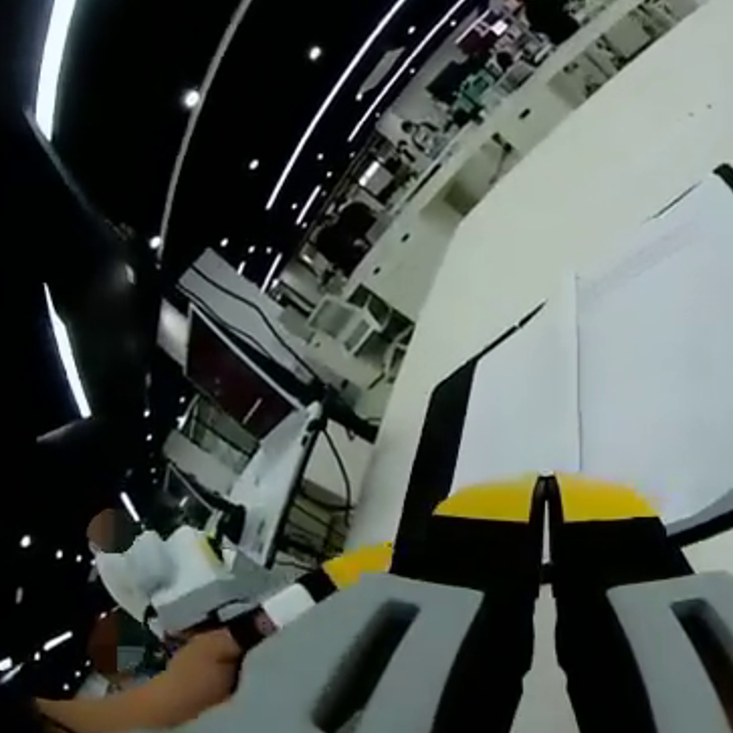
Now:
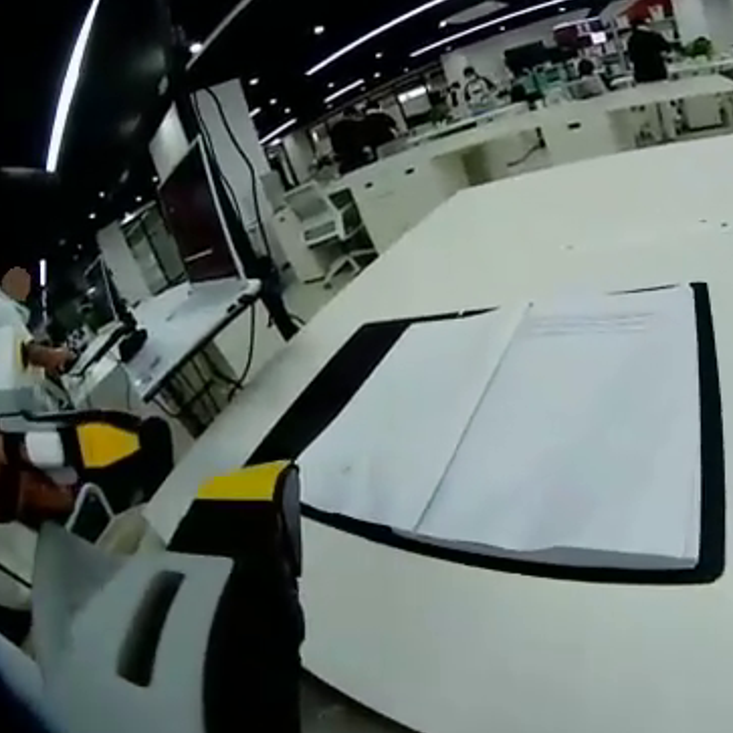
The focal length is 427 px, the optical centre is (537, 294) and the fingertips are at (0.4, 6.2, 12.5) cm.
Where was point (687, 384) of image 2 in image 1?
out of view
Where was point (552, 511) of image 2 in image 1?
[709, 452]
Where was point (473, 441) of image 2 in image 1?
[592, 431]
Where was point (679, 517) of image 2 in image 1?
out of view
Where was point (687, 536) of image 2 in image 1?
out of view
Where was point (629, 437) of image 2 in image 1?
out of view
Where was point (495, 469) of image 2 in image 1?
[628, 446]
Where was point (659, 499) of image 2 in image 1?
out of view
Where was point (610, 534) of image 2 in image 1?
out of view
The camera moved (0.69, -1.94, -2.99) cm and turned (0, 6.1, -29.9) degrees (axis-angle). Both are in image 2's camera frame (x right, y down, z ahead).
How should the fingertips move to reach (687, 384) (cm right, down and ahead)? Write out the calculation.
Same point in image 1: out of view, so can't triangulate
Depth ≈ 31.0 cm
Right of the camera ≈ 11.6 cm
Down from the camera ≈ 7.0 cm
Offset = (right, down, depth) − fingertips = (11.6, 7.0, 31.0) − (0.4, 6.2, 12.5) = (11.2, 0.8, 18.5) cm
Would closing now pinch that exact spot? no
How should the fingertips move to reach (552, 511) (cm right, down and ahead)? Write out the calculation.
Same point in image 1: (709, 452)
Lens distortion: too large to triangulate
Depth ≈ 24.6 cm
Right of the camera ≈ 0.9 cm
Down from the camera ≈ 13.8 cm
Offset = (right, down, depth) − fingertips = (0.9, 13.8, 24.6) − (0.4, 6.2, 12.5) = (0.5, 7.6, 12.1) cm
Would closing now pinch that exact spot? no
